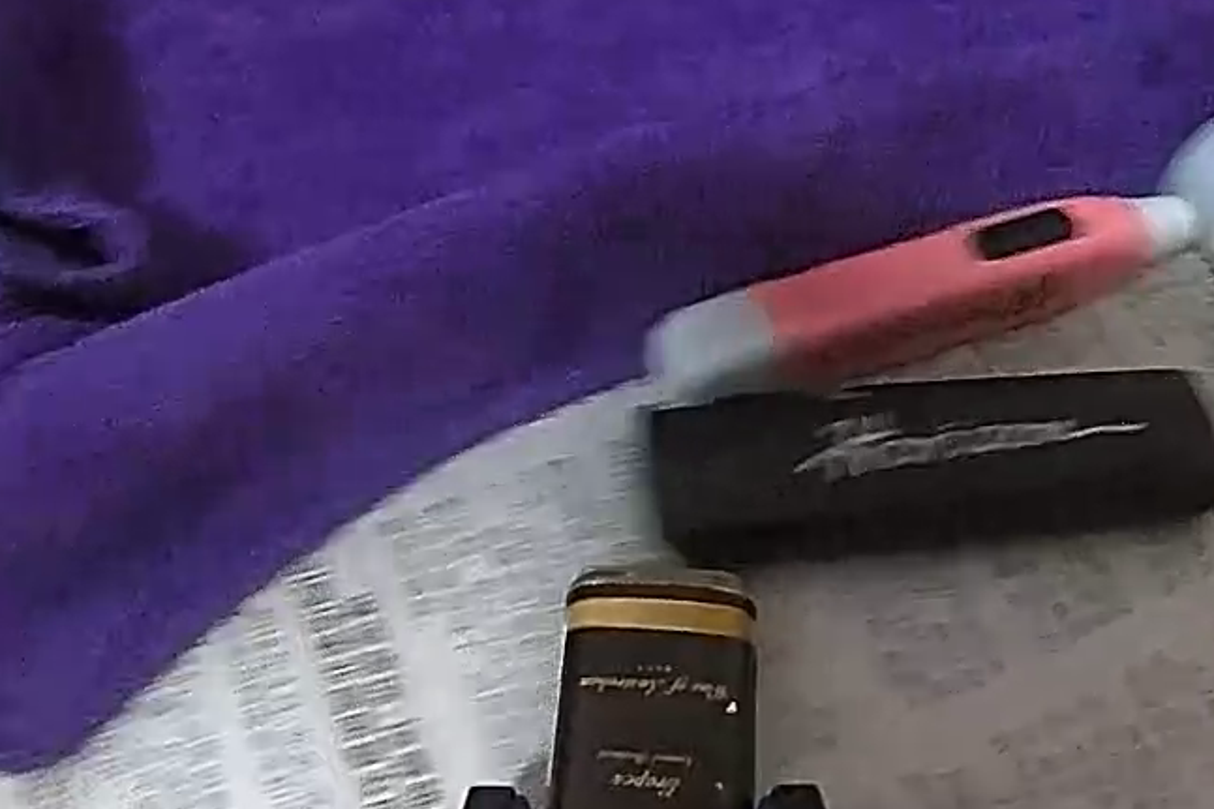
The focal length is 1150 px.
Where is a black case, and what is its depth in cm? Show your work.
Location: (1109, 449)
Edges: (929, 384), (944, 545)
Span in pixels = sqrt((944 - 929)^2 + (545 - 384)^2) = 162 px
Physical span: about 2.1 cm
Depth = focal length * physical span / span in pixels = 1150 * 2.1 / 162 = 14.9 cm
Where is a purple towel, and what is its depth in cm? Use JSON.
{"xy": [734, 0], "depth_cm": 19.7}
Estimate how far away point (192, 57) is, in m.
0.19
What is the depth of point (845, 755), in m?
0.13
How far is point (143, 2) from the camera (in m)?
0.20
